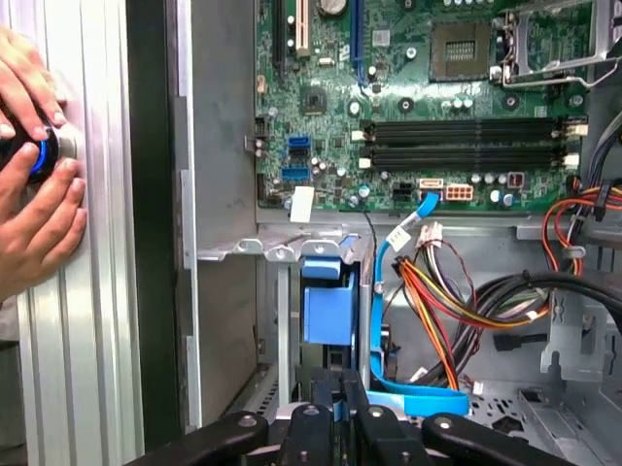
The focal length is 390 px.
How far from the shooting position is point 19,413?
137.1 cm

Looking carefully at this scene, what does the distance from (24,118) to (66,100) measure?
0.150 ft

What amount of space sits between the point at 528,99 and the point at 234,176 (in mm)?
224

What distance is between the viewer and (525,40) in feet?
0.888

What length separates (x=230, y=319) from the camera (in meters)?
0.283

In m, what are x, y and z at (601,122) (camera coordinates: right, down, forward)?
(0.214, -0.085, 0.280)

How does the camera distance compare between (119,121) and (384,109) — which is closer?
(384,109)

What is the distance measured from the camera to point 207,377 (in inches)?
9.29

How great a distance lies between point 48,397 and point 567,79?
1.832ft

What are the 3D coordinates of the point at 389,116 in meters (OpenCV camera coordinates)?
(0.061, -0.095, 0.299)

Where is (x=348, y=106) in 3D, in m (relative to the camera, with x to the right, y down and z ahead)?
(0.030, -0.105, 0.304)

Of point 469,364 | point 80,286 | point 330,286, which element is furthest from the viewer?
point 80,286

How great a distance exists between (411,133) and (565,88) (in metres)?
0.112

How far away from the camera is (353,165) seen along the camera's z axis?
307mm

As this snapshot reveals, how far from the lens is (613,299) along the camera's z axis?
211 millimetres

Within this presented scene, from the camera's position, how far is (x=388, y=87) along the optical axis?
0.297 m

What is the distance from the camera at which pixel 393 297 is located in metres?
0.316

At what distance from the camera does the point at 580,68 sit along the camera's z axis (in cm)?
25.8

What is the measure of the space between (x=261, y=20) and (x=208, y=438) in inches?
12.30

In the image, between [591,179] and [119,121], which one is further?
[119,121]

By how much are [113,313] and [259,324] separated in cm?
15.6

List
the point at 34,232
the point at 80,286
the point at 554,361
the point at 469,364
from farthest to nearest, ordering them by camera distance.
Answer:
the point at 80,286
the point at 34,232
the point at 469,364
the point at 554,361
